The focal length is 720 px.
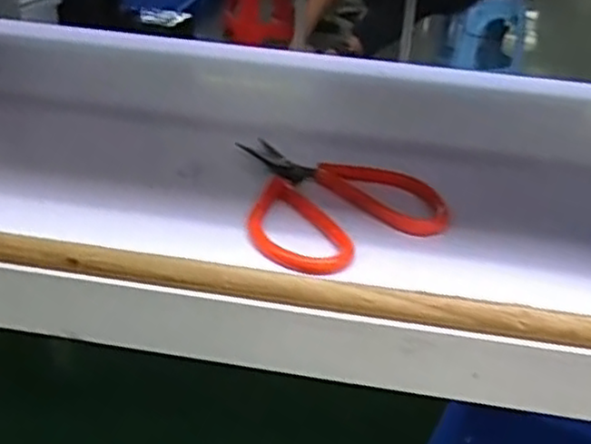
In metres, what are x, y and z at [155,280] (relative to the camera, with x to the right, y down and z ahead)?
(-0.063, 0.026, 0.329)

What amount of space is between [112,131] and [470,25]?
7.790 feet

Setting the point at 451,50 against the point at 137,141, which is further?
the point at 451,50

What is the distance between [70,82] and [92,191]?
0.108 metres

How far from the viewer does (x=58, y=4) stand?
257.9 cm

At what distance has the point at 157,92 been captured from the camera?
61.2 cm

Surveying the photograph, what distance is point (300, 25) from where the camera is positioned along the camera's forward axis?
2777 millimetres

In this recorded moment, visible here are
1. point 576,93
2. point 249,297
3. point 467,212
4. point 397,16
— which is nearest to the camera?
point 249,297

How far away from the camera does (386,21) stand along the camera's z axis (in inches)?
102.58

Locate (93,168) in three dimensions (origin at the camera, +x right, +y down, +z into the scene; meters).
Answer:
(-0.179, -0.048, 0.647)

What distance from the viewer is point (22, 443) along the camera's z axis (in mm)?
603

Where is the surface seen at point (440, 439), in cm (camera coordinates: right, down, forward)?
(9.0, 13.5, 44.9)

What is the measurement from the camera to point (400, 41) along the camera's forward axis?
2630 millimetres

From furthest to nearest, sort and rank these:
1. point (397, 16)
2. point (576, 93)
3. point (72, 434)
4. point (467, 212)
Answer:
point (397, 16)
point (72, 434)
point (576, 93)
point (467, 212)

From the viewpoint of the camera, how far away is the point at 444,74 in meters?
0.565

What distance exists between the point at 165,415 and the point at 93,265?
1.120 feet

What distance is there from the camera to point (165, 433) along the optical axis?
0.640 m

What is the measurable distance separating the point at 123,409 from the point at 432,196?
384 mm

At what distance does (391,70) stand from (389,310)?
0.298m

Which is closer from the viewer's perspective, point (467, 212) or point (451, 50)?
point (467, 212)

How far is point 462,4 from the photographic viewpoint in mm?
2705

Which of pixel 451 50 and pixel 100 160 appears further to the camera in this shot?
pixel 451 50

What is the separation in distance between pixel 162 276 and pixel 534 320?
0.164 metres
